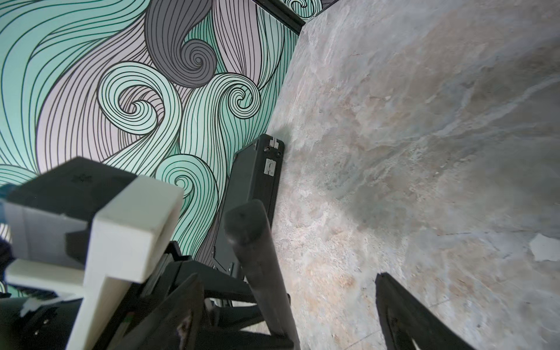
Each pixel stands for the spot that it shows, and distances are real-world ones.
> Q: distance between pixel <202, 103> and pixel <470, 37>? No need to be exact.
Straight line: 57 cm.
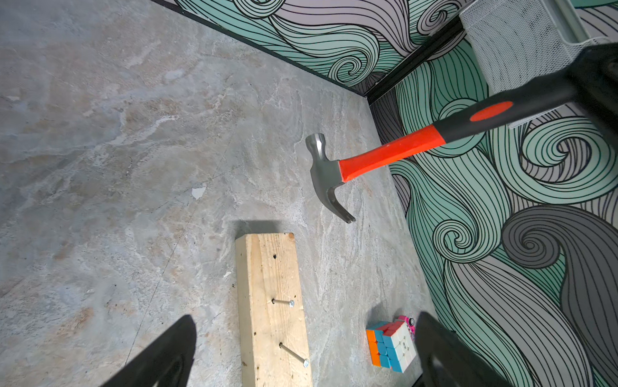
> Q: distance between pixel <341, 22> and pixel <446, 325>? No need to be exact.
Straight line: 80 cm.
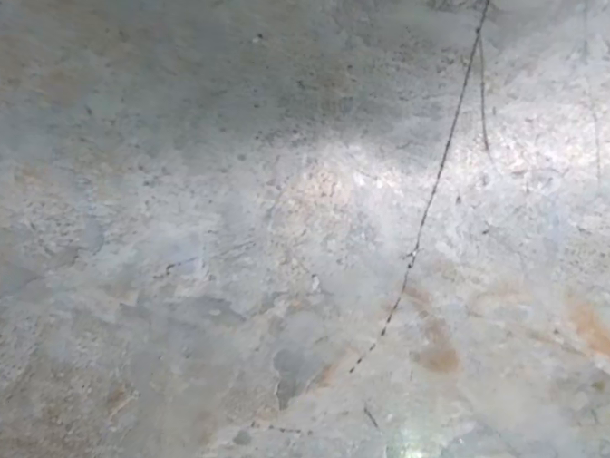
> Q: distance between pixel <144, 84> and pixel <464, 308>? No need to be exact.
Straight line: 9 cm.
